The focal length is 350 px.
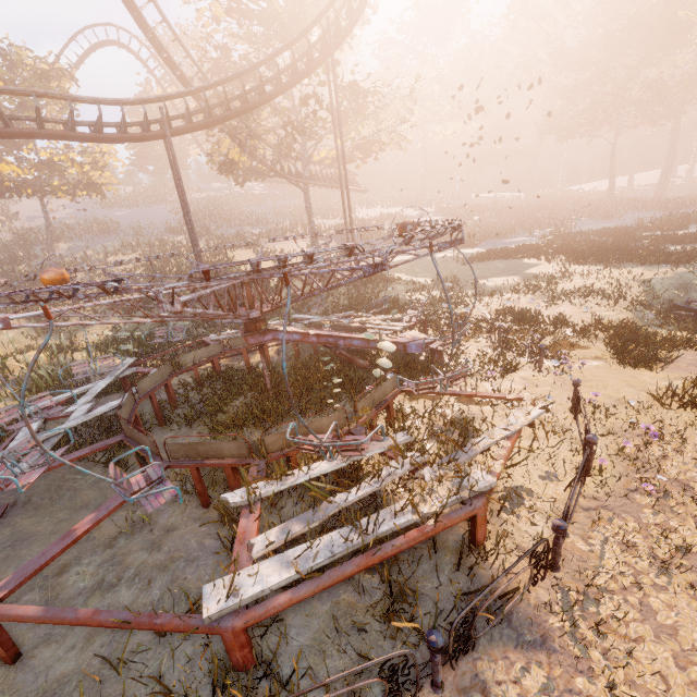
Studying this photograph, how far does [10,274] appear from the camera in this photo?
27984mm

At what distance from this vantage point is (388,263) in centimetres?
432

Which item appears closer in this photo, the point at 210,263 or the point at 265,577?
the point at 265,577

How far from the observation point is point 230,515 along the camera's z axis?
17.9 ft

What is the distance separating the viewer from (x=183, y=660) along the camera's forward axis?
3.93 m

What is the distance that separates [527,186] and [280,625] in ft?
237

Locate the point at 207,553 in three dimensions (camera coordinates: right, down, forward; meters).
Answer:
(-2.09, 3.04, 5.16)

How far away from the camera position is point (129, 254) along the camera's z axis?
114 ft

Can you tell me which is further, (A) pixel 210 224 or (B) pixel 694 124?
(B) pixel 694 124

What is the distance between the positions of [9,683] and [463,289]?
18067 mm

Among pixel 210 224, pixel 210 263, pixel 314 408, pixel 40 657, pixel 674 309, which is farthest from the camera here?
pixel 210 224

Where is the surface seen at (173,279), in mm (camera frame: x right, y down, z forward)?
(-14161, -5603, 28234)

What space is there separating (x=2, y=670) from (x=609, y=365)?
12438 mm

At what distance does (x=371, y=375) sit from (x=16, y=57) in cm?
3480

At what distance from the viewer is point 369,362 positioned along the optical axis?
10562 mm

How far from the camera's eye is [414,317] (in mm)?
10656

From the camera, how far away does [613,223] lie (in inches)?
1464

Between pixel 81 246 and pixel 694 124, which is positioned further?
pixel 694 124

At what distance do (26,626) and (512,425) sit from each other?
299 inches

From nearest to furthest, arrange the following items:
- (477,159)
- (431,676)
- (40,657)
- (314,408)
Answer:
1. (431,676)
2. (40,657)
3. (314,408)
4. (477,159)

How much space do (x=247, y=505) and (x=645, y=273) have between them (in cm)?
1765

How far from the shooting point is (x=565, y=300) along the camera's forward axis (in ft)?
45.3

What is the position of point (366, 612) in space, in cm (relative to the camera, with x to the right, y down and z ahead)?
(20, 301, 397)
